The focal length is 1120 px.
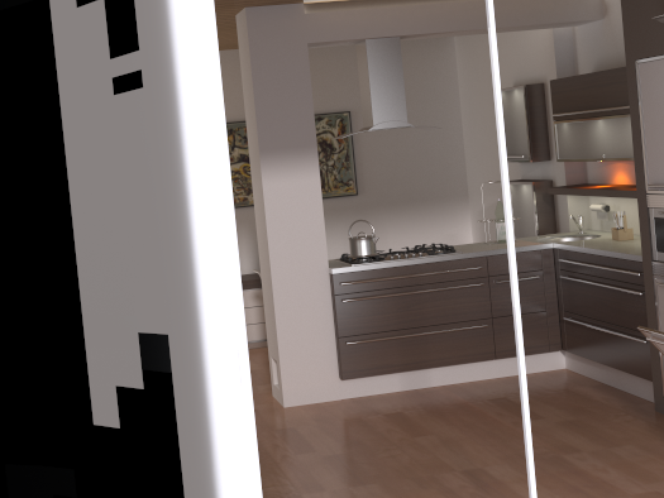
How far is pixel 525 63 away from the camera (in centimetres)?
899

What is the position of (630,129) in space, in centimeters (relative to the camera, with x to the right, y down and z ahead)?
(188, -76, 722)

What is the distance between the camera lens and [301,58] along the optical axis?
749 centimetres

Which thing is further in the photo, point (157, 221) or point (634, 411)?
point (634, 411)

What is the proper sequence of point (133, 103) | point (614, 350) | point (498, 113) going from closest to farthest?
point (133, 103) → point (498, 113) → point (614, 350)

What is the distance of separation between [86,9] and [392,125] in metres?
4.15

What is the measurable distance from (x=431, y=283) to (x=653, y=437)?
6.55 ft

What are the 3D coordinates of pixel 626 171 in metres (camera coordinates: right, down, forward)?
(2.04, -0.55, 7.96)

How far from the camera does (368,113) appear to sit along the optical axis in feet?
25.6

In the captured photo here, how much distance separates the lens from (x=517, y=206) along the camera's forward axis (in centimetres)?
907

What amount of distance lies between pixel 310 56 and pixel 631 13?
14.7 ft

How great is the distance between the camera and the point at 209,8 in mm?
3928

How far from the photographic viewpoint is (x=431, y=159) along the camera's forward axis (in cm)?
1085

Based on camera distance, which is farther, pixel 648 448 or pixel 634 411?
pixel 634 411

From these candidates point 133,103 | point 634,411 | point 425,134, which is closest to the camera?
point 133,103

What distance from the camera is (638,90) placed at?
6499mm

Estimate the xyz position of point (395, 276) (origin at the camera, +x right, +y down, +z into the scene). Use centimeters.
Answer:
(43, 18, 767)

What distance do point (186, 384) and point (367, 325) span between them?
3754mm

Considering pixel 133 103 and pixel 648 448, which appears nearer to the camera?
pixel 133 103

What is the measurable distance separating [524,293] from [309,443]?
2.08 metres

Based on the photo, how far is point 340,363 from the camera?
300 inches

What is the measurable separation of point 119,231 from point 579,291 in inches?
175

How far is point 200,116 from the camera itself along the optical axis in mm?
3920
